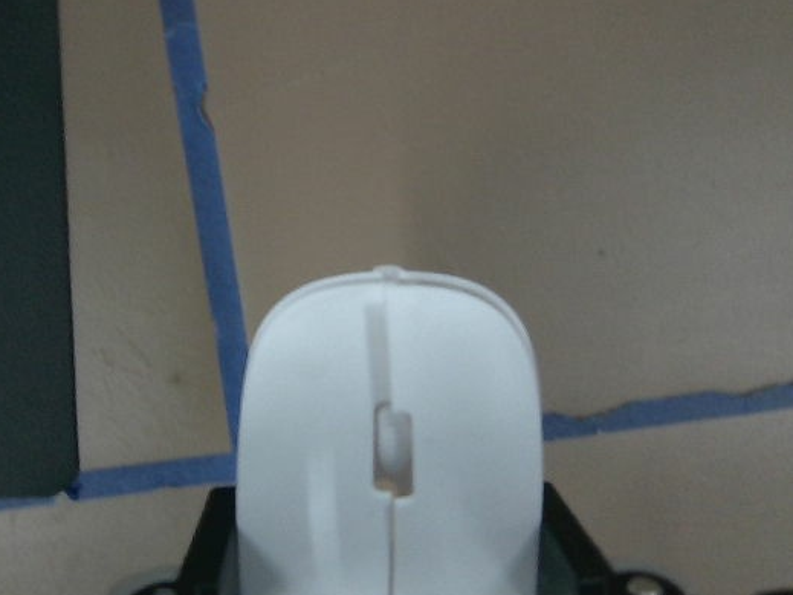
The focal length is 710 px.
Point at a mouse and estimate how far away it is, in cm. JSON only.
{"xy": [390, 477], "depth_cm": 13.3}
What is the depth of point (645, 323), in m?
0.228
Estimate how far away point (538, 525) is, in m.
0.134
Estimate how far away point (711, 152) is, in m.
0.224
